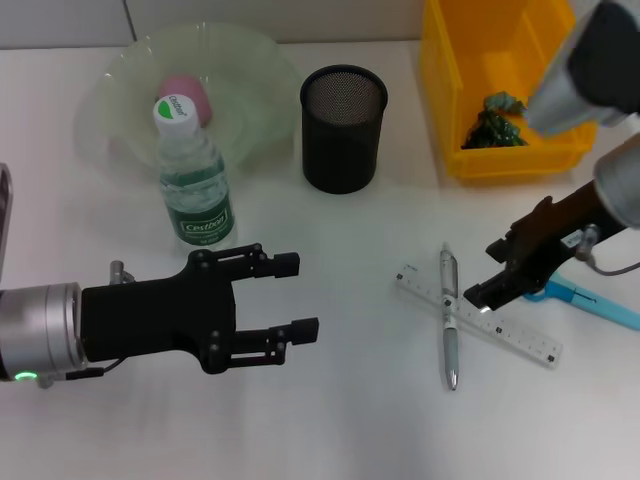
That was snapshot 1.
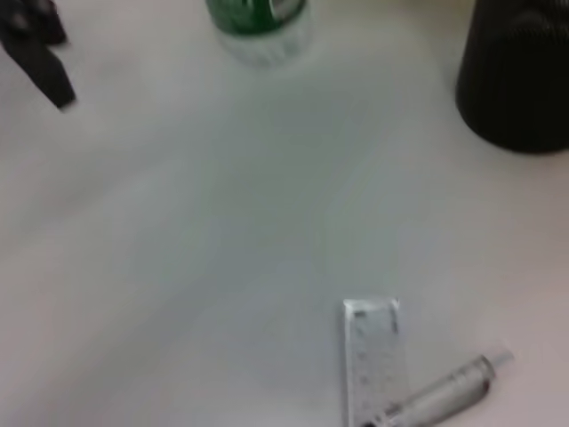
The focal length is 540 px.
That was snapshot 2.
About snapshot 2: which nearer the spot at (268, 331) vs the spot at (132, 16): The spot at (268, 331)
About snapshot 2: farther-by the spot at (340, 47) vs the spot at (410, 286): 2.9 in
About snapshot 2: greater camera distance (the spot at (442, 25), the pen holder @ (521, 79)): The spot at (442, 25)
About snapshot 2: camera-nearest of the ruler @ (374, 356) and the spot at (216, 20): The ruler @ (374, 356)
